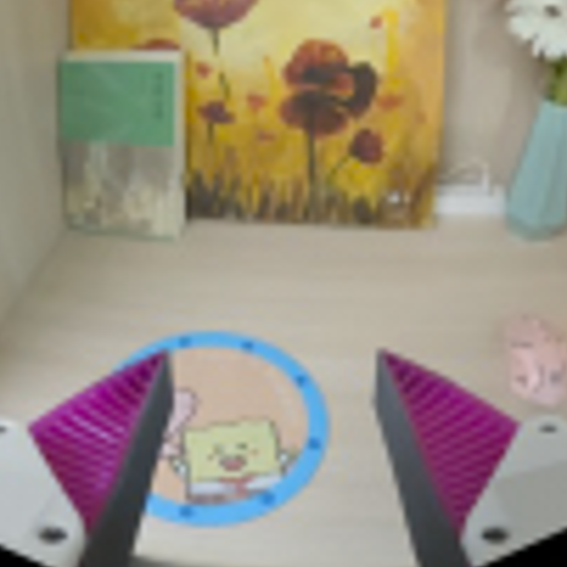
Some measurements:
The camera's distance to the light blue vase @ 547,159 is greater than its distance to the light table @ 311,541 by 19.9 cm.
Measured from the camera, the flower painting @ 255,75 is 56.9 cm away.
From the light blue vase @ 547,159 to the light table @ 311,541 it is 50.8 cm.
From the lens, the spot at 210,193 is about 65.1 cm away.
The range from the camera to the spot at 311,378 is 47.4 cm.
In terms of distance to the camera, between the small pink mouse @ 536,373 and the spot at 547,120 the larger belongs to the spot at 547,120.
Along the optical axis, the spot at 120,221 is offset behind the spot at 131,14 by 9.5 cm.
